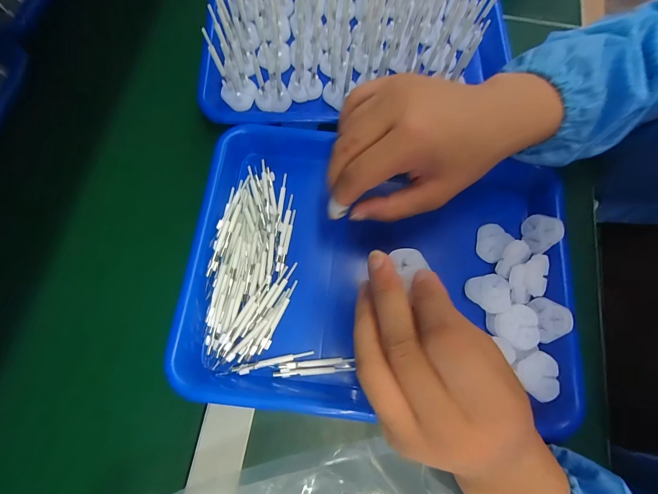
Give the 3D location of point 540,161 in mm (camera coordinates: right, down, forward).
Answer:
(180, -73, 259)

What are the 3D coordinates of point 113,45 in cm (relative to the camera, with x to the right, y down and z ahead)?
(-34.0, -31.7, 47.8)

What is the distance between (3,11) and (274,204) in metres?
0.372

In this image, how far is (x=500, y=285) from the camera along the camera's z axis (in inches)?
10.72

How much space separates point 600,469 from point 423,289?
0.171 meters

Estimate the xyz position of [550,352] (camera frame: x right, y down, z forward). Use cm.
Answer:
(18.7, 8.9, 25.6)

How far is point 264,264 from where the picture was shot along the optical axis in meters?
0.270

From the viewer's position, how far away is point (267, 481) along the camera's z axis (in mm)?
206

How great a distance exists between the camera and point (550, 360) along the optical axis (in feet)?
0.829

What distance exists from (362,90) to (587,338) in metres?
0.313

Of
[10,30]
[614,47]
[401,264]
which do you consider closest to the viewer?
[401,264]

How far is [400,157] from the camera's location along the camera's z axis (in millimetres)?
194

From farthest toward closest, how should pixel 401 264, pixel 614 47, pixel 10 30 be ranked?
pixel 10 30 → pixel 614 47 → pixel 401 264

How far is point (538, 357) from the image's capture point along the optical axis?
255 mm

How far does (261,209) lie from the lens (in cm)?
29.0

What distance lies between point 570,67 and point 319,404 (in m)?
0.309

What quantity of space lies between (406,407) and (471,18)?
406mm

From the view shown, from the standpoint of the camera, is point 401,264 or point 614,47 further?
point 614,47

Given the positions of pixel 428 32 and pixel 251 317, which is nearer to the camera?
pixel 251 317

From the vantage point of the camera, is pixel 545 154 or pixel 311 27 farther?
pixel 311 27

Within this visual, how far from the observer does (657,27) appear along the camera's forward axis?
8.99 inches

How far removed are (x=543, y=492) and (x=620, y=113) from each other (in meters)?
0.262

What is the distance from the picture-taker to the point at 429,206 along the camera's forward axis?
226 mm
